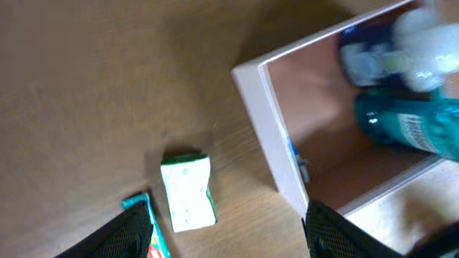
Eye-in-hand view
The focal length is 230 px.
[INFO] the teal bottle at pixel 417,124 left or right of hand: right
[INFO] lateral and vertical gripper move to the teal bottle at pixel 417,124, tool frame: right 20 cm / down 3 cm
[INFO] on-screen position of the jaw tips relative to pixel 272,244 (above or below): above
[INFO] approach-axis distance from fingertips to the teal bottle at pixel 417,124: 16 cm
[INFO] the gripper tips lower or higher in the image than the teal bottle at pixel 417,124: lower
